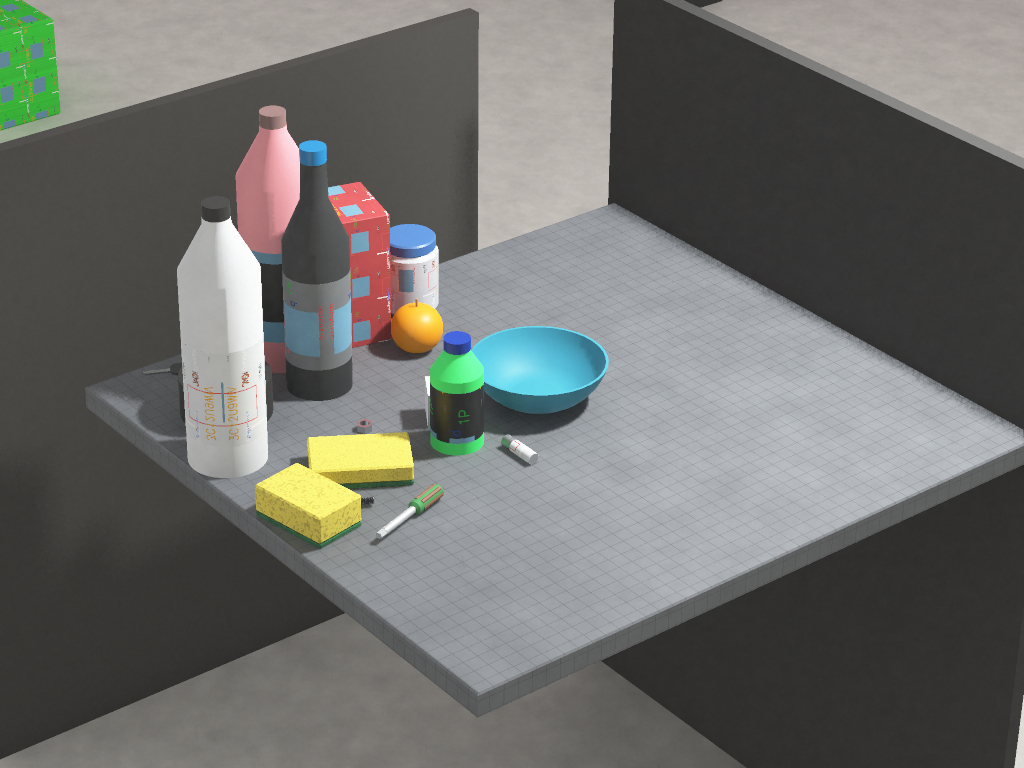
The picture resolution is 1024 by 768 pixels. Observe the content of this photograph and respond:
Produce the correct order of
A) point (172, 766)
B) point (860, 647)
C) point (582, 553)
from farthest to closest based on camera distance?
point (172, 766), point (860, 647), point (582, 553)

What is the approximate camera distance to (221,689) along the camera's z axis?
12.693 ft

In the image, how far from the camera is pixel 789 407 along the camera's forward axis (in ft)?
10.255

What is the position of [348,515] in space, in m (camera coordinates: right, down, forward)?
(-0.171, 0.138, 2.880)

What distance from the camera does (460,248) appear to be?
387.8 centimetres

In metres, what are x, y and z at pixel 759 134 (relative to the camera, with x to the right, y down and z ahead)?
(0.297, -0.299, 3.297)

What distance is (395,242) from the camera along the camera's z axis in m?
3.259

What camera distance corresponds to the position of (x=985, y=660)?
3.262 m

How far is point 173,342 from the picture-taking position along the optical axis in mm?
3620

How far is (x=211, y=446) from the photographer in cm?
296.5

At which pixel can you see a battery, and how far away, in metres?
(519, 449), 3.018 metres

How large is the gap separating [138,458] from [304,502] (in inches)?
33.13

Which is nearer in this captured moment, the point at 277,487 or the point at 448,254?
the point at 277,487

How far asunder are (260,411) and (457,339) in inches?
8.92

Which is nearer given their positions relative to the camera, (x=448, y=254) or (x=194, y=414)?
(x=194, y=414)

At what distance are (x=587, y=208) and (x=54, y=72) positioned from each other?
3.712 ft

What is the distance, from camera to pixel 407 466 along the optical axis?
2962 mm

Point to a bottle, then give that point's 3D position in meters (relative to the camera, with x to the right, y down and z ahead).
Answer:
[457,398], at (-0.059, 0.016, 2.992)

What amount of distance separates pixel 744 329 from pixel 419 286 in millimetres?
391
